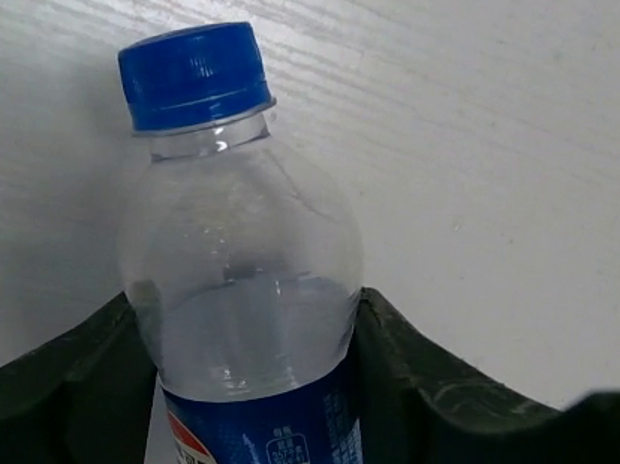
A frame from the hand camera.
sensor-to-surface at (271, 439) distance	12.4 centimeters
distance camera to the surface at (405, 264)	19.6 centimeters
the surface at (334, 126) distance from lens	17.6 centimeters
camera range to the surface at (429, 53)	17.9 centimeters
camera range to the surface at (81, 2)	14.6 centimeters
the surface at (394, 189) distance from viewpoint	18.8 centimeters
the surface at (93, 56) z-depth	15.0 centimeters
